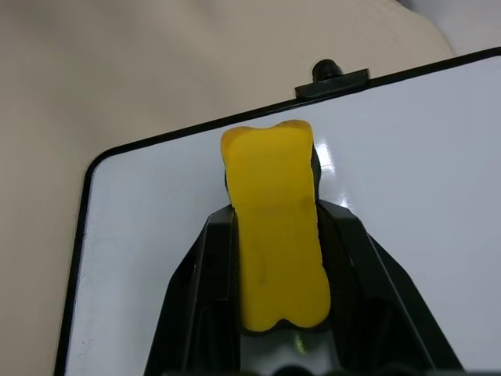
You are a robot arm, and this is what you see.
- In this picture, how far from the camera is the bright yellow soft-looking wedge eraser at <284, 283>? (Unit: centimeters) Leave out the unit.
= 8.1
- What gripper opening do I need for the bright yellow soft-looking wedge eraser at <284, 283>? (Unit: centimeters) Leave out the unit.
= 2.2
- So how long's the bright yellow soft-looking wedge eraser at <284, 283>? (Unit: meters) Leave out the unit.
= 0.056
